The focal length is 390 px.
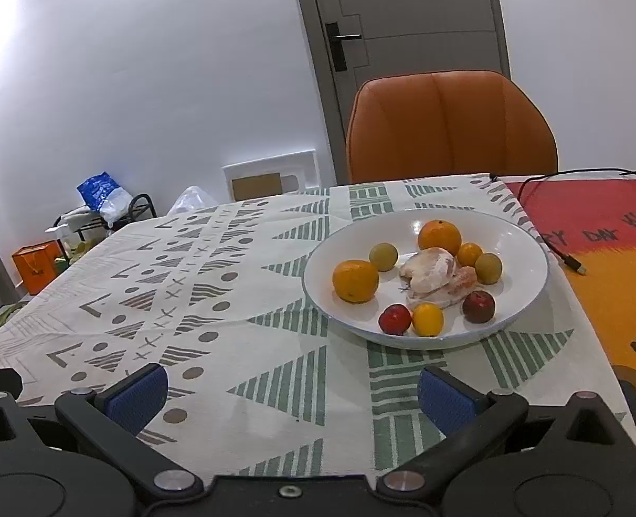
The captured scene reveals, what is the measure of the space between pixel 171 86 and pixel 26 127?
1.076 m

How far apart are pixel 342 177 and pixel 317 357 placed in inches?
63.81

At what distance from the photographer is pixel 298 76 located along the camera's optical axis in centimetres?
164.3

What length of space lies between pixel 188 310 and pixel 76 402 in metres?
0.322

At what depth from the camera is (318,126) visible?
174.3 centimetres

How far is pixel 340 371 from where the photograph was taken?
272 millimetres

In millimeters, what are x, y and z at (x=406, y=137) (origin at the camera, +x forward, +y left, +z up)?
(801, -192, 260)

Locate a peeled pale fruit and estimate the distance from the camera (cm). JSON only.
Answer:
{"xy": [429, 271], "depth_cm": 29.1}

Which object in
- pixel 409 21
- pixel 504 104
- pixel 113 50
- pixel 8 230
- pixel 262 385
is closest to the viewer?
pixel 262 385

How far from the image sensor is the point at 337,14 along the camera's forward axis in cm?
148.7

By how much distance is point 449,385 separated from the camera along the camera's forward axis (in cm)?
10.6

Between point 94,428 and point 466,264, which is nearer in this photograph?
point 94,428

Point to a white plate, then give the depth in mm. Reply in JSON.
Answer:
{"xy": [526, 263], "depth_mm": 299}

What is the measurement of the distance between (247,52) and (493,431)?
1.856 metres

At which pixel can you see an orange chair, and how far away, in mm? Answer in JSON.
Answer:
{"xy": [450, 127], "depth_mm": 818}

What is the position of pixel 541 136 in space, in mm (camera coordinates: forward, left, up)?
(725, -489, 267)

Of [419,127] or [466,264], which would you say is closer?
[466,264]

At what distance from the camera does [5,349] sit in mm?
367

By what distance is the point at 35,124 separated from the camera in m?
1.813

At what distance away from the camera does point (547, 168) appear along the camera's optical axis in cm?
73.5

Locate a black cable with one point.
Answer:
(563, 257)
